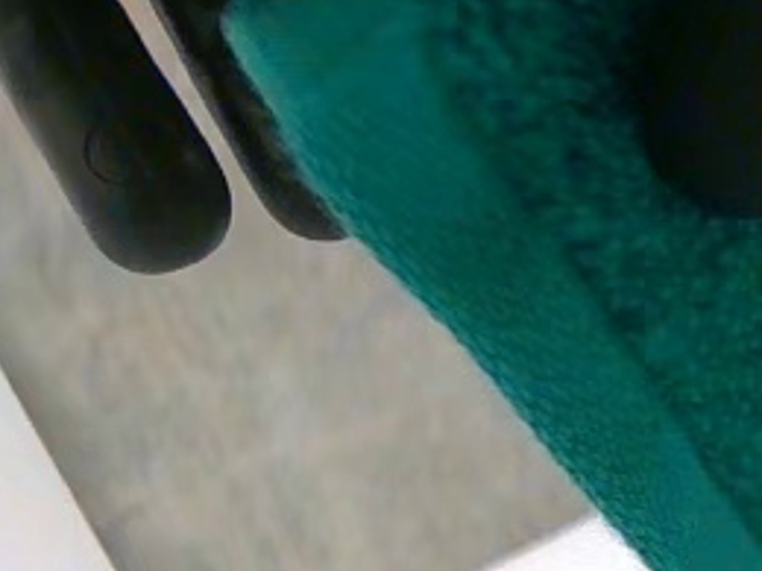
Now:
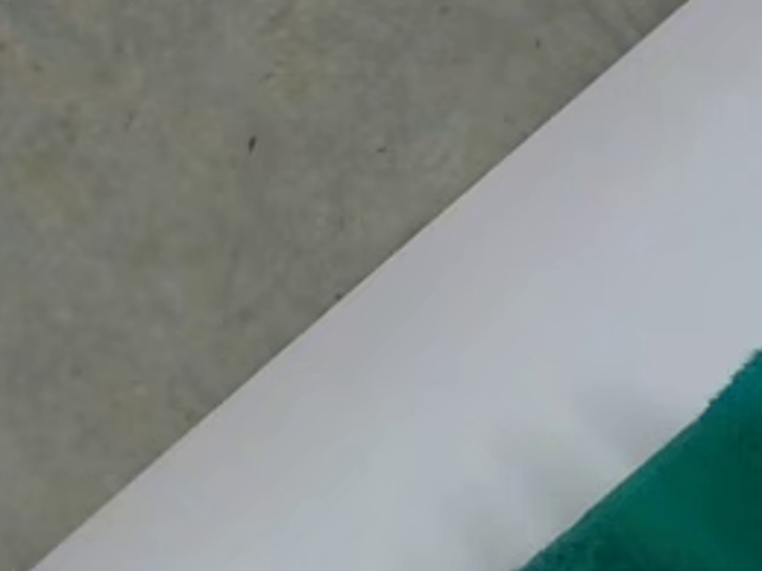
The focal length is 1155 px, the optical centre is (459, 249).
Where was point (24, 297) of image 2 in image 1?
[409, 409]
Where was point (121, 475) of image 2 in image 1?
out of view
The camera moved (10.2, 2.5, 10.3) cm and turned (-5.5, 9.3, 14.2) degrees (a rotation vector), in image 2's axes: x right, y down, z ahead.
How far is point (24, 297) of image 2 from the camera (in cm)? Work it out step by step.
In image 1: (409, 409)
Lens distortion: small
With the camera's turn undone = (409, 409) rotated by (5.5, -9.3, -14.2) degrees = (249, 331)
Disparity in x = 249 − 24 = 225 px
Pixels from centre = 249 − 459 = -210 px
Depth = (focal length × move right − pixels from centre × move ahead) ÷ disparity = (1155 × 10.2 − (-210) × 10.3) ÷ 225 = (11781 − (-2163)) ÷ 225 = 13944 ÷ 225 = 62.0 cm
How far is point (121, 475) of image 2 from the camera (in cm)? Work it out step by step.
In image 1: out of view, so can't triangulate
Depth by eye ≈ 64.4 cm
